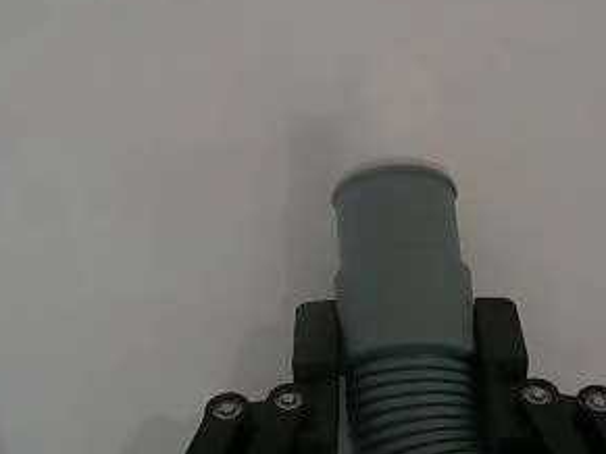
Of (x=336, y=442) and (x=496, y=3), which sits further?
(x=496, y=3)

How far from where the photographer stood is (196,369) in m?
0.18

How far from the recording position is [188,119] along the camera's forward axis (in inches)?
8.76

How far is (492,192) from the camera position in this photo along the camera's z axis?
7.64 inches

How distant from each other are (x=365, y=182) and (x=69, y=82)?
0.11m

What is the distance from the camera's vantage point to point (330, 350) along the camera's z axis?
0.490 ft

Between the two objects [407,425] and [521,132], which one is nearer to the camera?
[407,425]

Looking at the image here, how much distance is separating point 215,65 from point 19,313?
0.08 metres

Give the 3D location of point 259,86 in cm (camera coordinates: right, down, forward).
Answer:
(-1.1, -3.8, 22.6)

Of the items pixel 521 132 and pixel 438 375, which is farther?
pixel 521 132

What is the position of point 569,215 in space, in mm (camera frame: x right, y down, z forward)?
(63, -3, 188)

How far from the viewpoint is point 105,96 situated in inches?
9.09

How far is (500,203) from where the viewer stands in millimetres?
192

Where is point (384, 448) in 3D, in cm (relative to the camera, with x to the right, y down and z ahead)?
(1.4, 3.9, 14.2)

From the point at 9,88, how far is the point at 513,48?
140mm

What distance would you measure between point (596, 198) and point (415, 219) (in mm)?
58

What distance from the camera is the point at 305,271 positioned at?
0.641 ft

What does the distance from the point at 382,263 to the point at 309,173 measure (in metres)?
0.06

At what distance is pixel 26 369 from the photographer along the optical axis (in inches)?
7.51

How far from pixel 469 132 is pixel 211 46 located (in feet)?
0.26

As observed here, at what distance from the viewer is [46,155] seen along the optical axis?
0.730 feet
